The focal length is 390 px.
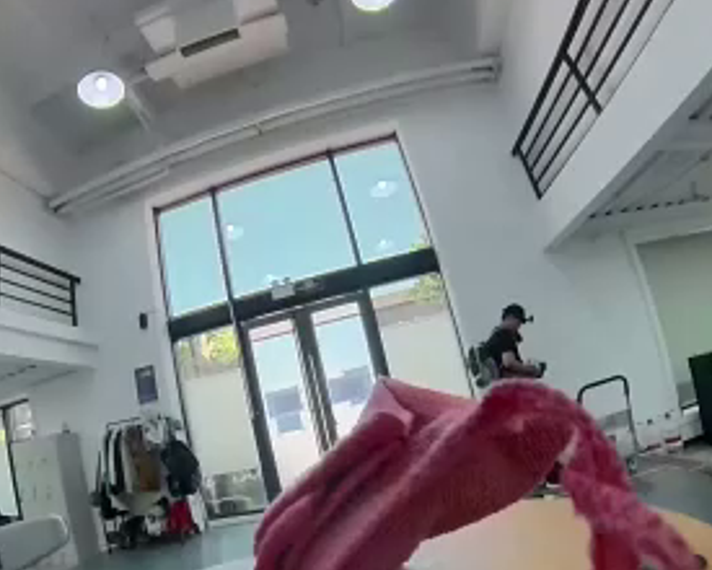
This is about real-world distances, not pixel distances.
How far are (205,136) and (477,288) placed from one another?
378.2cm

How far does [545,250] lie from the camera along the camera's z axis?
4600mm

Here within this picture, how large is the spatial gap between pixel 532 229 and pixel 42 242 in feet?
20.34

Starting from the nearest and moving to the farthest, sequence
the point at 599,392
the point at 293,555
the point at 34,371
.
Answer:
1. the point at 293,555
2. the point at 599,392
3. the point at 34,371

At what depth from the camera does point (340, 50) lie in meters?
5.12

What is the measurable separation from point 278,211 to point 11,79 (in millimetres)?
3609

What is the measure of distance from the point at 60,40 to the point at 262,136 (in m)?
2.67

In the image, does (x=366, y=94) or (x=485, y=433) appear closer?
(x=485, y=433)

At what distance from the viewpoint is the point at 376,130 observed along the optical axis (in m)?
5.15

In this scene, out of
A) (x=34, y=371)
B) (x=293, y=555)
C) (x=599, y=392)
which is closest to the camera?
(x=293, y=555)

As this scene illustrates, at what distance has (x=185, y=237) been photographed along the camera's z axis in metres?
5.07

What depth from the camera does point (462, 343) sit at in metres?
4.42

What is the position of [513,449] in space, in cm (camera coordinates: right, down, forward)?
(3.6, 3.5, 7.9)

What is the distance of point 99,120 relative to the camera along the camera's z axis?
15.005ft

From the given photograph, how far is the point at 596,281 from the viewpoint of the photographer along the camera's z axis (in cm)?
448.3

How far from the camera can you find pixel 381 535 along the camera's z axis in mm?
71

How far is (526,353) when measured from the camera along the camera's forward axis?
4.26 m

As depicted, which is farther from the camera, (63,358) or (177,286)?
(177,286)

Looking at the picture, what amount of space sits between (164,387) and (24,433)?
7.654ft

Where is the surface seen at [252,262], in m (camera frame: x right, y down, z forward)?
(-1.313, -0.301, 4.939)

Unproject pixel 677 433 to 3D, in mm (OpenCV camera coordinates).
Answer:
(3500, 1426, 3418)

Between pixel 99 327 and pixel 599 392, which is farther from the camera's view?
pixel 99 327

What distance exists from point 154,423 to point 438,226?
13.477 feet
